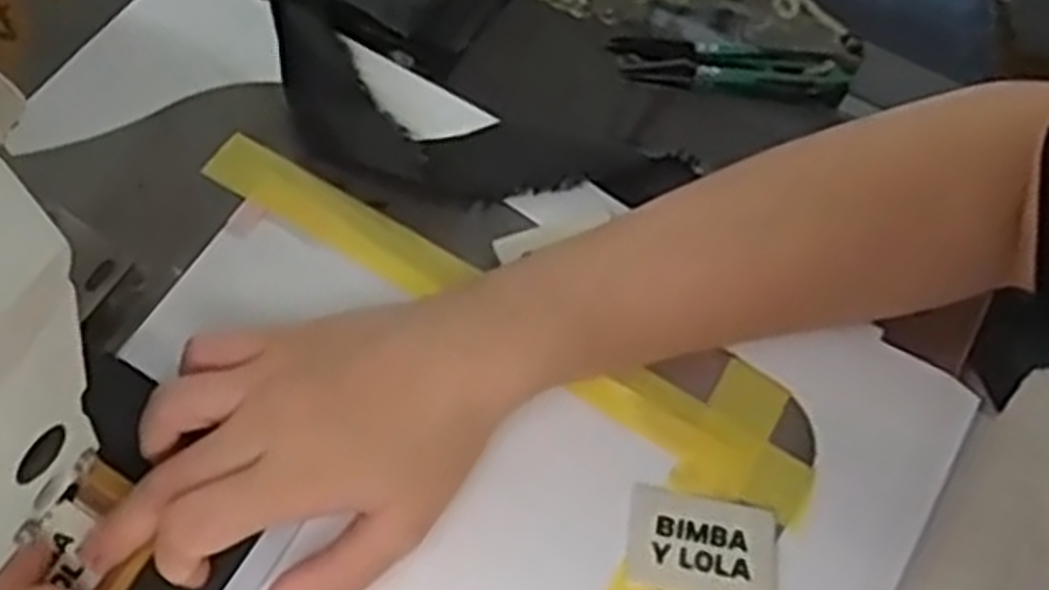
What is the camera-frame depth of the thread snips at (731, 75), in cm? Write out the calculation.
Edges: (610, 52), (853, 77)
Real span across the line of sight ≈ 10.7 cm
Span in pixels = √((853 − 610)² + (77 − 52)²) = 244 px
Focal length ≈ 1080 px
Distance from the camera = focal length × real span ÷ span in pixels = 1080 × 10.7 ÷ 244 = 47.4 cm
